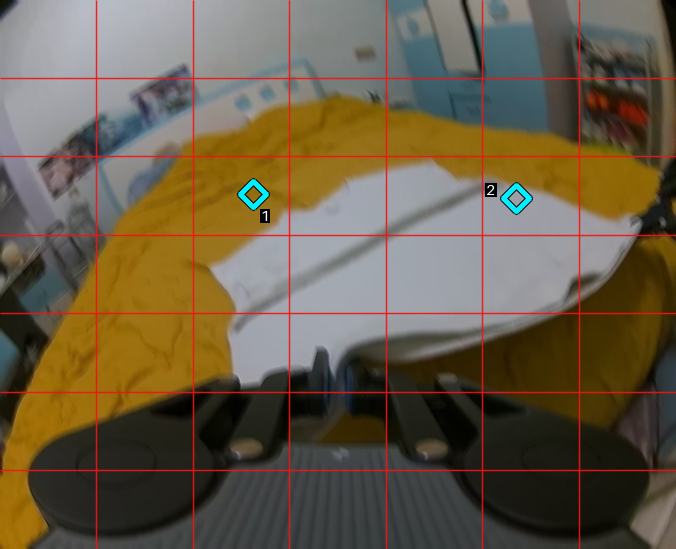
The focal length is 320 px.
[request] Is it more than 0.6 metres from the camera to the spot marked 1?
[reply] Yes.
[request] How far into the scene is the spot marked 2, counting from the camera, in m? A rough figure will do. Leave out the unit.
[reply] 0.40
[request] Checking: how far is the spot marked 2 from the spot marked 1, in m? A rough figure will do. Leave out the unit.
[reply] 0.76
